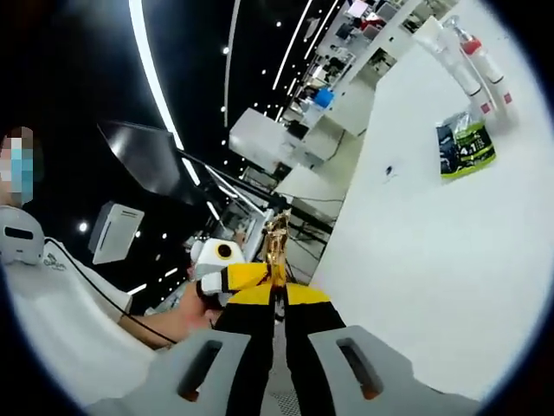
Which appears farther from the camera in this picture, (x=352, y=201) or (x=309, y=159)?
(x=309, y=159)

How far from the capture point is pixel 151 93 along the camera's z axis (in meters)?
1.366

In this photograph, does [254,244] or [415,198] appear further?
[254,244]

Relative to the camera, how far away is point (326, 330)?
2.25 inches

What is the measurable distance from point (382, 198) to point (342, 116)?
9.160ft

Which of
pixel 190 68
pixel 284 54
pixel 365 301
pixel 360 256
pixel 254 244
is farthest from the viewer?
pixel 284 54

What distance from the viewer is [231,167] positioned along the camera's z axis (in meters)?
5.666

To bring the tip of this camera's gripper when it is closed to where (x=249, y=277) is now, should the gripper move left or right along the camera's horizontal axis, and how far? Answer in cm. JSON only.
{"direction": "left", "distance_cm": 3.7}

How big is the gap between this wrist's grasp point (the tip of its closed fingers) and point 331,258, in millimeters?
359

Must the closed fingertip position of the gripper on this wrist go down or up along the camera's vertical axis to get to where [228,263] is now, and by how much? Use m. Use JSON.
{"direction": "down", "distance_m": 0.032}

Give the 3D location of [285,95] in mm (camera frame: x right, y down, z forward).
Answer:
(229, -3654, 5412)

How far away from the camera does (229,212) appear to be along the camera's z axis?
470.5cm

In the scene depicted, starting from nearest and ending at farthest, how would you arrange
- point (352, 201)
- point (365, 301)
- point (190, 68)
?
point (365, 301), point (352, 201), point (190, 68)

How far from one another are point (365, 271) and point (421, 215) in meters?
0.148

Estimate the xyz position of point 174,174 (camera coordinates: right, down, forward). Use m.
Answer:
(-0.386, -0.110, 0.596)

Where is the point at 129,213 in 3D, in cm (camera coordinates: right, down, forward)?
(-211.5, 13.4, 196.4)

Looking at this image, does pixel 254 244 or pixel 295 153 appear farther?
pixel 295 153

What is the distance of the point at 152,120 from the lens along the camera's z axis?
2.053 meters

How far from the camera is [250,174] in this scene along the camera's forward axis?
17.938ft

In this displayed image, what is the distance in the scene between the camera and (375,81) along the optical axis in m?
2.242

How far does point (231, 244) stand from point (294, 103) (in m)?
5.864

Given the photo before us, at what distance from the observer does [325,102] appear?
2.659 m

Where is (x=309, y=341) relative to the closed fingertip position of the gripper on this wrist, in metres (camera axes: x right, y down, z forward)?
(0.000, -0.007, -0.077)

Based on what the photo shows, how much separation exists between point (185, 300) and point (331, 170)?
3.469m

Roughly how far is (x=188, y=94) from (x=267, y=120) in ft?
8.368

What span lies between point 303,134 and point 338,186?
158.5cm

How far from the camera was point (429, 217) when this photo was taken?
217mm
